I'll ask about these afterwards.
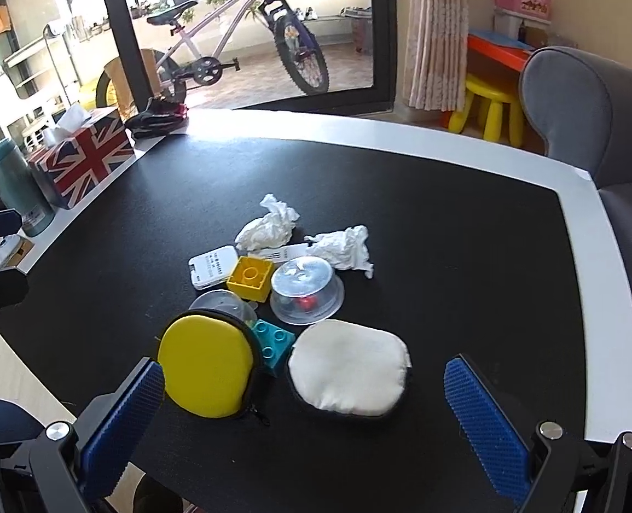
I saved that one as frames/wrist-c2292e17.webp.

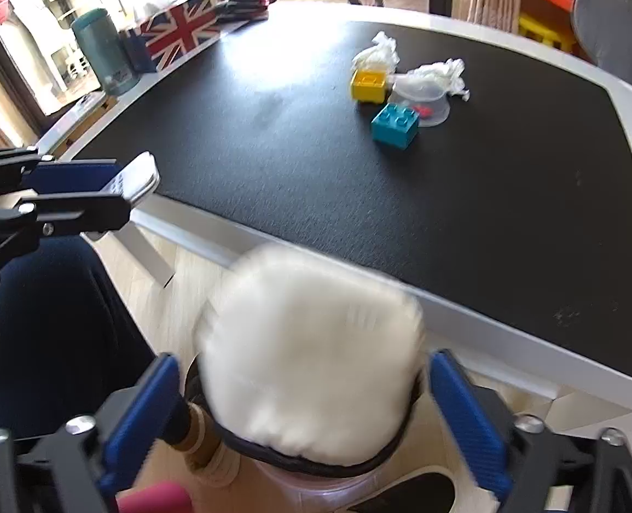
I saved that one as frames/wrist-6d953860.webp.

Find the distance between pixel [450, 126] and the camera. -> It's 10.9 in away.
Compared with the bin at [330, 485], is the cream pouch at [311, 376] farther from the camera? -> No.
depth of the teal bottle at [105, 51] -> 14.7 in or so.
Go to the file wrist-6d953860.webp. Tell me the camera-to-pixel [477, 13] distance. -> Close to 38.8 in.
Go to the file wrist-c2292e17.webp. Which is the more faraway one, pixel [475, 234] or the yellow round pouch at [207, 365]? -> Pixel [475, 234] sits farther back.
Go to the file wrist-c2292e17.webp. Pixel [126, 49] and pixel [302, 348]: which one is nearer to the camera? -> Pixel [302, 348] is closer to the camera.
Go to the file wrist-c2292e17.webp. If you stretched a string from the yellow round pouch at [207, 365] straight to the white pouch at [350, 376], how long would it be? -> approx 3.7 in
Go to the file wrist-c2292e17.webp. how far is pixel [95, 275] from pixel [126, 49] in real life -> ~47.3 in
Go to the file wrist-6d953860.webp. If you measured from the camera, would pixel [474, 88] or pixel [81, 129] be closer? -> The nearer one is pixel [474, 88].
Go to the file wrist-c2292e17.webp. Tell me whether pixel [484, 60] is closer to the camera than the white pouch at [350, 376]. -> No.
